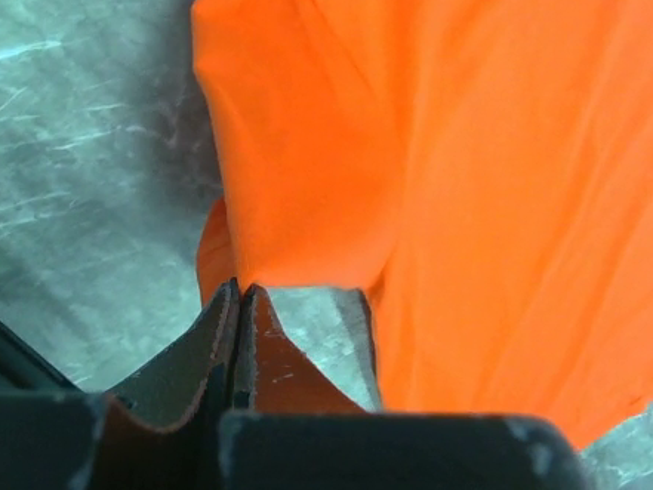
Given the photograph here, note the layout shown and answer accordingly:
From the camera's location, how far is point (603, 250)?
464 mm

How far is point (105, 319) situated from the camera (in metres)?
0.29

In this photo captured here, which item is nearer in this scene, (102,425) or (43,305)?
(102,425)

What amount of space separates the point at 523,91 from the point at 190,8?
20.7cm

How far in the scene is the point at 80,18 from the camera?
0.22 m

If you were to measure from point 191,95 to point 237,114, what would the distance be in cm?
4.6

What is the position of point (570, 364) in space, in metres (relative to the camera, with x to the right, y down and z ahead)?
(0.206, 0.101, 0.515)

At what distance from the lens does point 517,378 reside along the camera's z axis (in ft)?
1.61

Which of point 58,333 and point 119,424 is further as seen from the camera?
point 58,333

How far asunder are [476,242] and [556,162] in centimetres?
7.3

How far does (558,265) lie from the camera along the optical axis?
44.1 centimetres

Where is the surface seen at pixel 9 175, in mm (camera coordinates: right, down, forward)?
(-138, -30, 238)

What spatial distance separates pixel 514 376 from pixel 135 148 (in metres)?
0.36

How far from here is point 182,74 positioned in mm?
254

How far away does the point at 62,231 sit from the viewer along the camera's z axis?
0.856 ft

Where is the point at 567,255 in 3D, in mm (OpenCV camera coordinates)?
(176, 7, 444)

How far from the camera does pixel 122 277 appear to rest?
0.941 ft

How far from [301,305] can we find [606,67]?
0.24m

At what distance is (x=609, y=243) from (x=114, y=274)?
368mm

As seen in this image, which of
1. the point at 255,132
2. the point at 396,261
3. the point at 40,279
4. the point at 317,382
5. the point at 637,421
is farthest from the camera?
the point at 637,421

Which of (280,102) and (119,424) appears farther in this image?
(280,102)

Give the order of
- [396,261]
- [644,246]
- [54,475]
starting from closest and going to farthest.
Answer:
[54,475] → [396,261] → [644,246]

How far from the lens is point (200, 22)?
23.3cm
